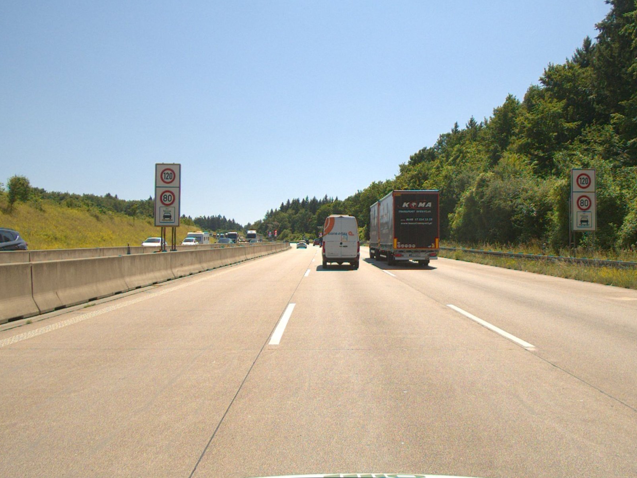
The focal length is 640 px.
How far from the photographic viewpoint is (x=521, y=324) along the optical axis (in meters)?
11.8

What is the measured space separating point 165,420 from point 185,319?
23.4 ft

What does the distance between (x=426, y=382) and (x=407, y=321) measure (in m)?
5.33

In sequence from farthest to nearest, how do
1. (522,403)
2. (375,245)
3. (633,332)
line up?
(375,245) > (633,332) > (522,403)

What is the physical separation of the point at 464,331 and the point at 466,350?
193 centimetres

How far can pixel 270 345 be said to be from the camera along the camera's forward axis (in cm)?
941

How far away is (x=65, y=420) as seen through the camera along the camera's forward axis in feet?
18.2

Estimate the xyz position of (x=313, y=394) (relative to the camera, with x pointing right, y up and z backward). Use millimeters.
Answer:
(-45, -1479, -6408)

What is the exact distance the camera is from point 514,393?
21.0 ft

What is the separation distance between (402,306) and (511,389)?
8243 millimetres

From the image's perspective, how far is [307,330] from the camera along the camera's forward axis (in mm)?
10937

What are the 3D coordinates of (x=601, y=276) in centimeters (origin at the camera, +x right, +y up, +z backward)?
(1029, -130, -2305)

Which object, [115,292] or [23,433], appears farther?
[115,292]

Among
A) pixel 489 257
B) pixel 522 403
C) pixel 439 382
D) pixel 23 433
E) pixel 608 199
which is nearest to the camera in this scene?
pixel 23 433

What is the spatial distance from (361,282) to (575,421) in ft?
57.8

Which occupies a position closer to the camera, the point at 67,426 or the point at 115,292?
the point at 67,426

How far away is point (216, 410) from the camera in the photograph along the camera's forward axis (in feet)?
19.4

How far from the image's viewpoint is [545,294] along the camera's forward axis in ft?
59.4

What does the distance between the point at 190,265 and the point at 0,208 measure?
49746mm

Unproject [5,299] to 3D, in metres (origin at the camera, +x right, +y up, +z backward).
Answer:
(-5.80, -1.07, -12.15)

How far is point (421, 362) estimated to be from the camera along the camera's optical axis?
8.12m

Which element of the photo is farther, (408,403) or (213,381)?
(213,381)

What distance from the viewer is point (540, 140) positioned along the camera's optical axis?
2920 inches
